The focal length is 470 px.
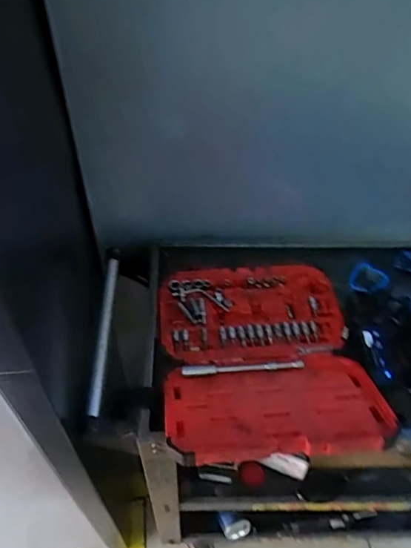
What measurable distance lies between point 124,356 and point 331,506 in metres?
0.483

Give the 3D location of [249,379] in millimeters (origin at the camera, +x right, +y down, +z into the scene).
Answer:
(63, 152, 680)

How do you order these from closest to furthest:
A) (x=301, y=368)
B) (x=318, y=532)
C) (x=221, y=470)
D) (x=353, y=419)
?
1. (x=353, y=419)
2. (x=301, y=368)
3. (x=221, y=470)
4. (x=318, y=532)

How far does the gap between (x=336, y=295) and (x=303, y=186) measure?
20.6 centimetres

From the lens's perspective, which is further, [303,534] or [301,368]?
[303,534]

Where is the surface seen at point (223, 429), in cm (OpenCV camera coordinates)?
(2.3, 19.8, 59.9)

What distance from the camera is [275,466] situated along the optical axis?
901 millimetres

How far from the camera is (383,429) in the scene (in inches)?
24.12

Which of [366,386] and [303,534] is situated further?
[303,534]

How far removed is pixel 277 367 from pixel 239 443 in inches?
6.08

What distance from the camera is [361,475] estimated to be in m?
0.937

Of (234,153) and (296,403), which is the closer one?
(296,403)

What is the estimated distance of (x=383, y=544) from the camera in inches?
48.73

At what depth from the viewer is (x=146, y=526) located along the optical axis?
4.098 ft

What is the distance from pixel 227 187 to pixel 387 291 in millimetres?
332

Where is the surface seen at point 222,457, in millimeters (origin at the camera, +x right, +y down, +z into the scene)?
(20, 220, 560)

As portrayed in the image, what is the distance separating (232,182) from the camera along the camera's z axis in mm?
840

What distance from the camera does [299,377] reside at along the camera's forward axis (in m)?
0.686

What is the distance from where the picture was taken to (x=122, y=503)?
1256 mm

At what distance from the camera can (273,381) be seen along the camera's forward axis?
0.678 m

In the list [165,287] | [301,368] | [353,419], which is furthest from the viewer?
[165,287]

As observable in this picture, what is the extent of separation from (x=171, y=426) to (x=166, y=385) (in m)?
0.074

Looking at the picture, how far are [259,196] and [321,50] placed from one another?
10.04 inches
